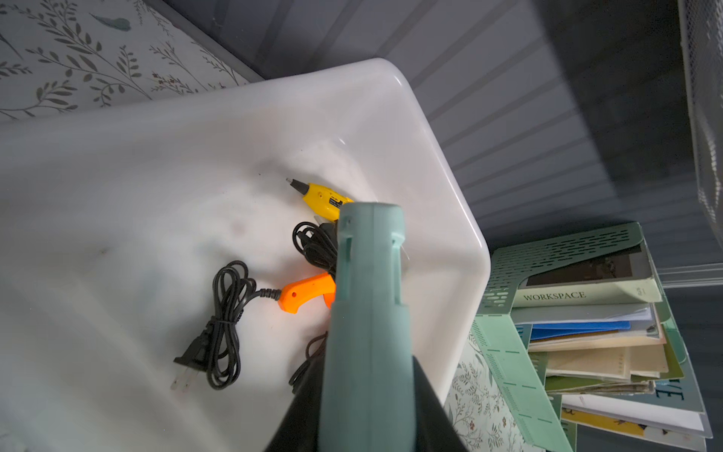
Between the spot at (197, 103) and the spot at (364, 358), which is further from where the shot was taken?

The spot at (197, 103).

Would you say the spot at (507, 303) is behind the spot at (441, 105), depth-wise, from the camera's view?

Yes.

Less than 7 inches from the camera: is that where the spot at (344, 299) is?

Yes.

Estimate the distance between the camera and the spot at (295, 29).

12.2 inches.

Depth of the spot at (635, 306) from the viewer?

15.4 inches.

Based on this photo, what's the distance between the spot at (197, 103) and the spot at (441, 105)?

12.2 inches.

